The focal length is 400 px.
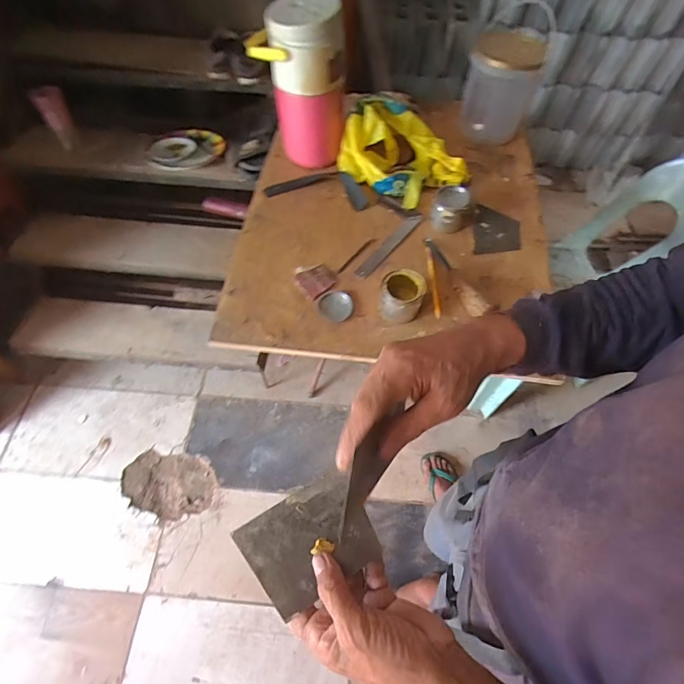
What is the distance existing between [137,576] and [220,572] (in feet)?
0.80

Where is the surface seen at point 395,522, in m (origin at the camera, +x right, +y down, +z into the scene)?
(0.166, 0.563, 1.236)

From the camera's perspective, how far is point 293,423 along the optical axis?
4.554 feet

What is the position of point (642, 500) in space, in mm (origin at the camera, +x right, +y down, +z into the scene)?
(182, 96, 239)

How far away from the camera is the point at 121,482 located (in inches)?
50.90

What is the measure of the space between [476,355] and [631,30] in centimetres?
189.8

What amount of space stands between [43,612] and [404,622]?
1.32 meters

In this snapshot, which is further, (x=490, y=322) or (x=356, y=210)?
(x=356, y=210)

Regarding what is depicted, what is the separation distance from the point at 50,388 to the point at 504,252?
154.8 cm

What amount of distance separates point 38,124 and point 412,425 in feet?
4.58

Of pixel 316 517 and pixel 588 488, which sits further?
pixel 316 517

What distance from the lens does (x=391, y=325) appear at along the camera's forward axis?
698 mm

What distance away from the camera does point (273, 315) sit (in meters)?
0.70

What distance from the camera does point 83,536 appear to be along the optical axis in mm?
1218

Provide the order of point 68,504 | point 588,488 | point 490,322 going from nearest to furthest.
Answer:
point 588,488, point 490,322, point 68,504

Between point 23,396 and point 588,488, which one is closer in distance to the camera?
point 588,488

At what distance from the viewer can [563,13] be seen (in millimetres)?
1398

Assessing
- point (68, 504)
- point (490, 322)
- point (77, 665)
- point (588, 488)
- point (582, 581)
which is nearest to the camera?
point (582, 581)

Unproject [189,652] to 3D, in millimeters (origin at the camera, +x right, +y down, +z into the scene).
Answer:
(-417, 849, 1082)

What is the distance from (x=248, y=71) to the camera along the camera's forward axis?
42.60 inches

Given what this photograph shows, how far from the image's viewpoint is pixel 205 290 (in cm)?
135.9

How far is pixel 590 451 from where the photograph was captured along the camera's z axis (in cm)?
30.5

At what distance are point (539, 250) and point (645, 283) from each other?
44.8 cm
